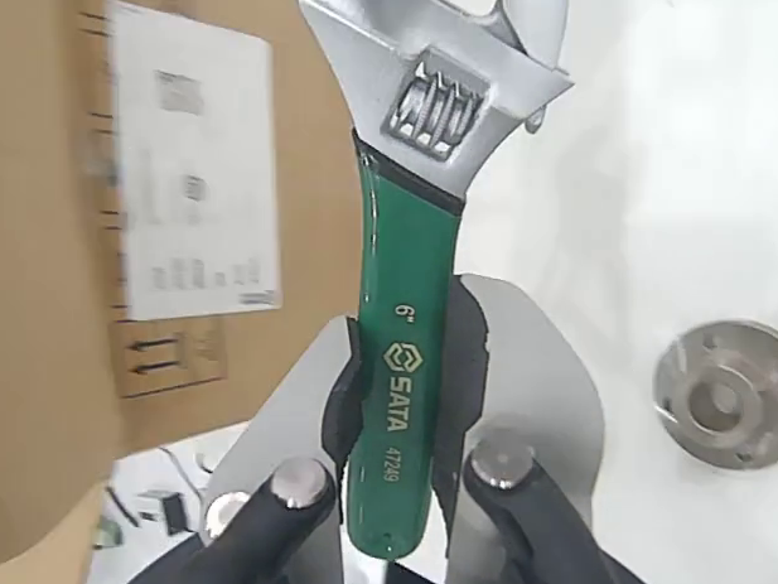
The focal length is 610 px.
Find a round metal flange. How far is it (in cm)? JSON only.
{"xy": [733, 394], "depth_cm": 20.5}
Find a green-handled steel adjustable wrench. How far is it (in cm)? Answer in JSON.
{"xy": [433, 61], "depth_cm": 10.4}
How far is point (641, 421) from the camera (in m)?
0.249
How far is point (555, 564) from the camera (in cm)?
7.5
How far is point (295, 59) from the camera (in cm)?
30.7
